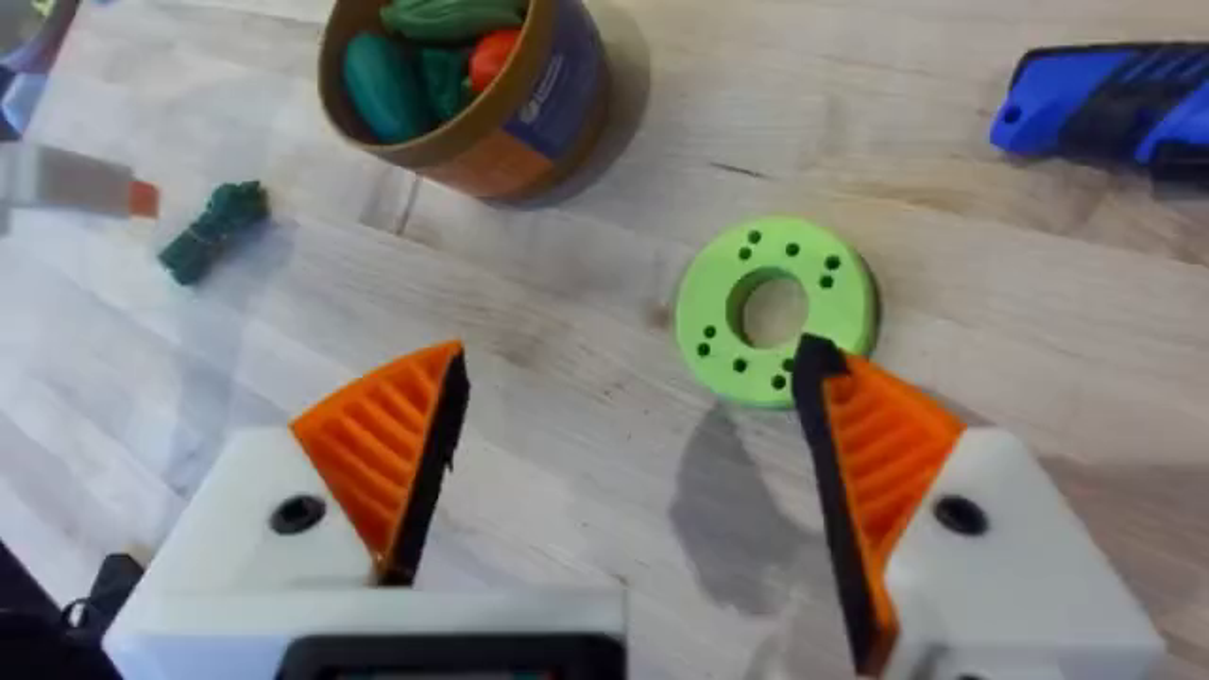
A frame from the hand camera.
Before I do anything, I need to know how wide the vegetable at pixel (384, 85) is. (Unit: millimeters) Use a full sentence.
The vegetable at pixel (384, 85) has a width of 35 millimeters.
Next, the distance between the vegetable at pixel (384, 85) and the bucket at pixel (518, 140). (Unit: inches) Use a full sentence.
The vegetable at pixel (384, 85) and the bucket at pixel (518, 140) sit about 2.8 inches from each other.
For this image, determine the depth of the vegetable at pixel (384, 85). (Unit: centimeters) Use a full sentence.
Relative to the camera, the vegetable at pixel (384, 85) sits at a depth of 33.9 centimeters.
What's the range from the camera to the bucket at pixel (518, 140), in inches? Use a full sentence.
From where the picture was taken, the bucket at pixel (518, 140) is about 13.4 inches away.
